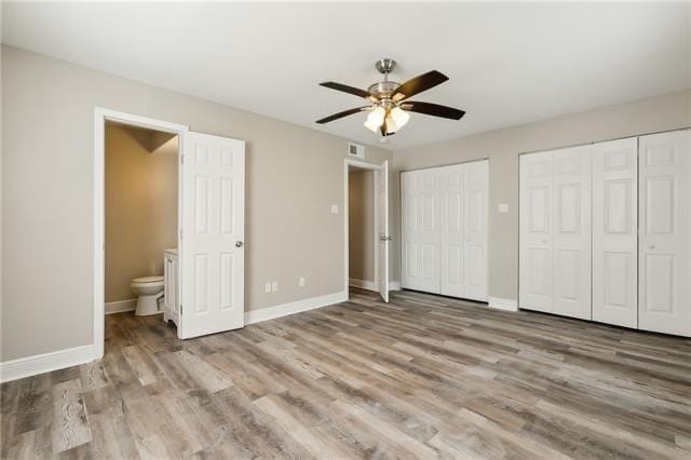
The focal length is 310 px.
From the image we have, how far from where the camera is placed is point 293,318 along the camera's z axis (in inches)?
155

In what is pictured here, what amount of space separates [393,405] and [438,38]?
2.57 meters

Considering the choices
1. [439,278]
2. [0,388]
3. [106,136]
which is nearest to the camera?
[0,388]

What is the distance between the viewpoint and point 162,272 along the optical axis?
4664 millimetres

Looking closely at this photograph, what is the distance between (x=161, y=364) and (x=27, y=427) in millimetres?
860

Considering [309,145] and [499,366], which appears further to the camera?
[309,145]

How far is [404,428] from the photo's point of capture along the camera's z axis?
1771mm

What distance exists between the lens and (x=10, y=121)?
233 cm

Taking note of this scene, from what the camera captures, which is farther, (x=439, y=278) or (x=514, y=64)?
(x=439, y=278)

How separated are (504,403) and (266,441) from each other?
4.97ft

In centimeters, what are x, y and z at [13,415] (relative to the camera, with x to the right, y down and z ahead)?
(-201, 112, 187)

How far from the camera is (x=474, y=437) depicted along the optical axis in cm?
169

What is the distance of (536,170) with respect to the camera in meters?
4.11

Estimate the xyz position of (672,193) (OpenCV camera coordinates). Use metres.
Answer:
(3.40, -0.38, 3.21)

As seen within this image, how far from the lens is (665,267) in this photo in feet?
10.7

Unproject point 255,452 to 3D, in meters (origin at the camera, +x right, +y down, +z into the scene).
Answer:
(-0.46, 1.14, 1.58)

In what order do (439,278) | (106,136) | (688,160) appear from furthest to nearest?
(439,278), (106,136), (688,160)

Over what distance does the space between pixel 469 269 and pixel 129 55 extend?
4.73m

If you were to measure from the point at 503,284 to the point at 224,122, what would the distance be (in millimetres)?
4220

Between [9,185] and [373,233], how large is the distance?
14.9ft

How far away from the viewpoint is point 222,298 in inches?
133

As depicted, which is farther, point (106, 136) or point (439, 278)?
point (439, 278)

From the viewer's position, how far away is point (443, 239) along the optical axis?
5.03 meters
